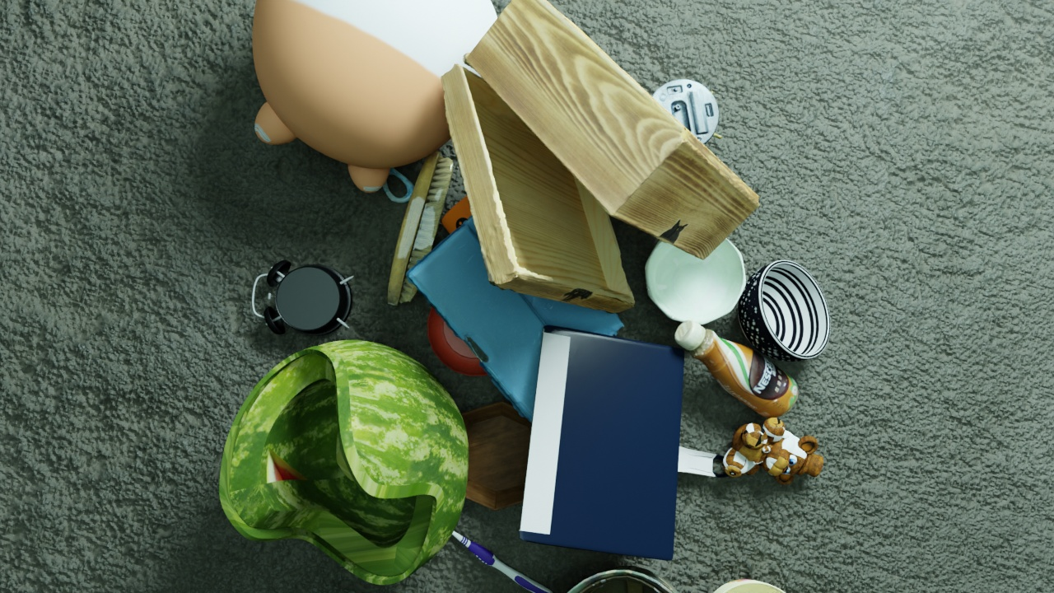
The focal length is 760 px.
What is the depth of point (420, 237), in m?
0.899
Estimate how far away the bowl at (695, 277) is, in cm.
91.5
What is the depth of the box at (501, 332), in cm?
86.4
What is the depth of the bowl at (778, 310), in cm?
90.9
